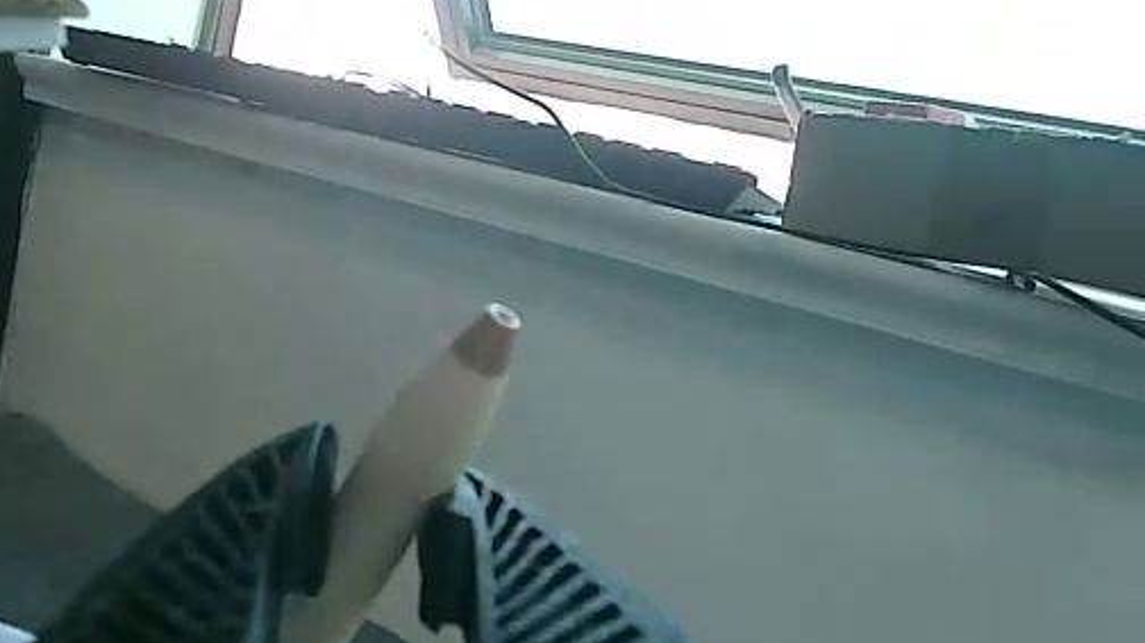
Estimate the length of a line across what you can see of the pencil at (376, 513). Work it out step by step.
Real span ≈ 1.1 cm
Endpoints: (339, 489), (415, 539)
Span in pixels = √((415 − 339)² + (539 − 489)²) = 91 px
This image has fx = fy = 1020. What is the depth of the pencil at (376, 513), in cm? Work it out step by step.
Distance from the camera = focal length × real span ÷ span in pixels = 1020 × 1.1 ÷ 91 = 12.3 cm
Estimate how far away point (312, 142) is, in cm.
56.0
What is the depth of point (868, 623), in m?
0.445
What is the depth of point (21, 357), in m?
0.747
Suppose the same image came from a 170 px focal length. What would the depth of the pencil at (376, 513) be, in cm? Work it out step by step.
Distance from the camera = focal length × real span ÷ span in pixels = 170 × 1.1 ÷ 91 = 2.1 cm
